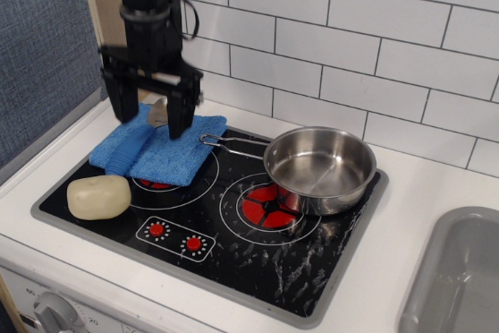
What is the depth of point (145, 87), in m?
0.480
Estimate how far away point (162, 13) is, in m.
0.430
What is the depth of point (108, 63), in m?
0.488
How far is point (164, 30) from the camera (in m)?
0.448
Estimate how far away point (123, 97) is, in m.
0.498
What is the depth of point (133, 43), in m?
0.448
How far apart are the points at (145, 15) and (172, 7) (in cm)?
3.0
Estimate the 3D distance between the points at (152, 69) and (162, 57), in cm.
1.3
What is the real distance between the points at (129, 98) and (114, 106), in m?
0.016
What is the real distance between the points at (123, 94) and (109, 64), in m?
0.029
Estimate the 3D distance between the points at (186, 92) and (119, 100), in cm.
7.1
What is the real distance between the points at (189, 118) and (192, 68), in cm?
5.2
